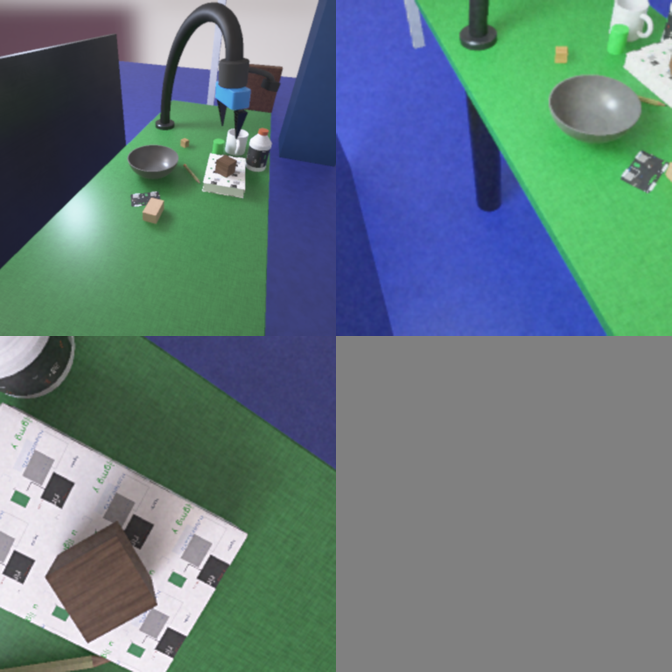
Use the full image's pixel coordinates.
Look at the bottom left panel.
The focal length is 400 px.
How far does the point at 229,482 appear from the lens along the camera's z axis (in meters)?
0.300

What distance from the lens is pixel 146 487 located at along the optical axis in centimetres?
26.1

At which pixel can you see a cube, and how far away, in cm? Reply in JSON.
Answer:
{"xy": [102, 582], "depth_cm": 21.9}

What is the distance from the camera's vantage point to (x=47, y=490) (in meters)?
0.254

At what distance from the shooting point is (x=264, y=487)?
0.997 feet

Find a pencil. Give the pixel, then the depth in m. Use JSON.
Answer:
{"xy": [34, 669], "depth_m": 0.295}

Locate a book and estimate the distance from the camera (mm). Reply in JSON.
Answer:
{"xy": [59, 508], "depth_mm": 256}

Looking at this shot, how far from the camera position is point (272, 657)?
0.325 m

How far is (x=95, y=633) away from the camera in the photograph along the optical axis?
22.3 cm
